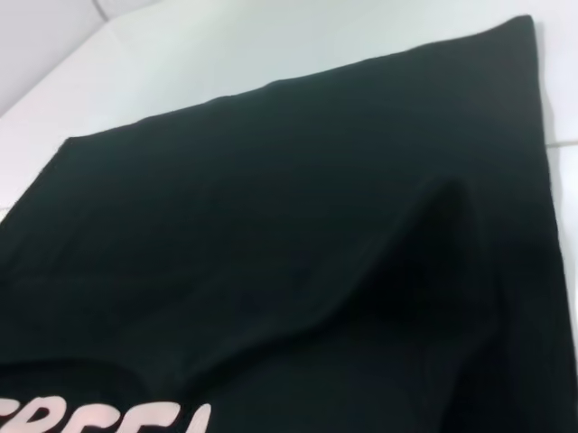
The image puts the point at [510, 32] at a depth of 0.458 metres.
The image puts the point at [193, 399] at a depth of 0.298 metres.
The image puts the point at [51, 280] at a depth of 0.442 metres.
